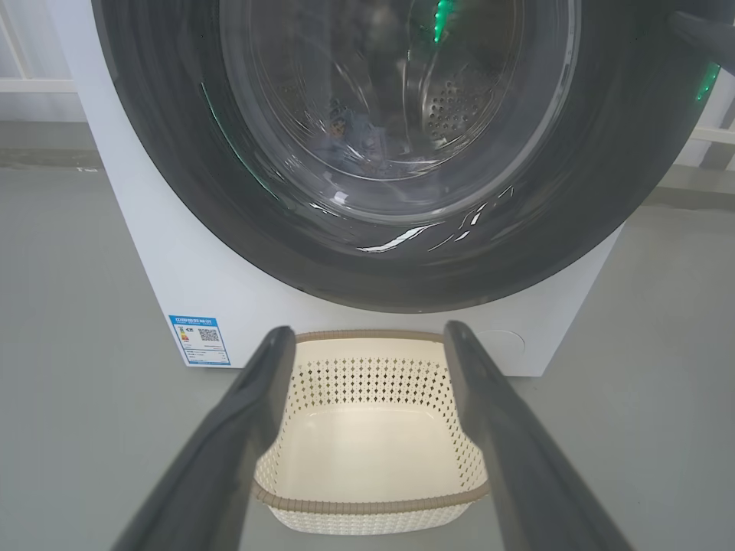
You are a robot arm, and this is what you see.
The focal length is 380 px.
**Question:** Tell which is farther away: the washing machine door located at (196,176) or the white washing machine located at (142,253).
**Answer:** The white washing machine.

